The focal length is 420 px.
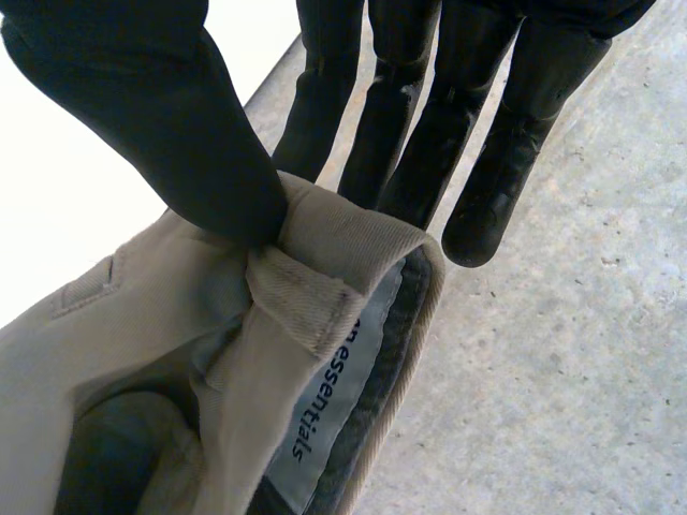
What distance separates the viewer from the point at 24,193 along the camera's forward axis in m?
0.671

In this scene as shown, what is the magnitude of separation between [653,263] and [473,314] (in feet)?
0.870

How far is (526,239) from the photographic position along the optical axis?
679 millimetres

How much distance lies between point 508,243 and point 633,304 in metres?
0.195

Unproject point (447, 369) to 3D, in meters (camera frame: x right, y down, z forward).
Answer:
(0.173, 0.186, 0.679)

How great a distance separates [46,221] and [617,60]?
39.09 inches

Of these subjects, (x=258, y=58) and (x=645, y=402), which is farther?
(x=258, y=58)

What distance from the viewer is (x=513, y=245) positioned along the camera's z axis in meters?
0.684

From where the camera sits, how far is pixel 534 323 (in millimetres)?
649

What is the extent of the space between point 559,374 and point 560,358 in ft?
0.077

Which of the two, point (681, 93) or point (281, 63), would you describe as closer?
point (681, 93)

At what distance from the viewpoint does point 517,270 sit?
67.3cm

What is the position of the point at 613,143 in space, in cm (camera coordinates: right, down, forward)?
(43.5, -17.6, 66.5)

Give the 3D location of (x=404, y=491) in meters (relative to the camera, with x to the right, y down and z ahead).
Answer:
(0.102, 0.375, 0.662)

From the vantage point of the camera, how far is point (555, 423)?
611 mm

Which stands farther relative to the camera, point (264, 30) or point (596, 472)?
point (264, 30)

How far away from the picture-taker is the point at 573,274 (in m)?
0.644

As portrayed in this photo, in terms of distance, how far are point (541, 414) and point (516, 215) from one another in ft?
1.017

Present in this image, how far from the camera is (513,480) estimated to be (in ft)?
2.014

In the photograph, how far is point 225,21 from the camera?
81.4 centimetres

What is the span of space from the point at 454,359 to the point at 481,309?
9.2cm
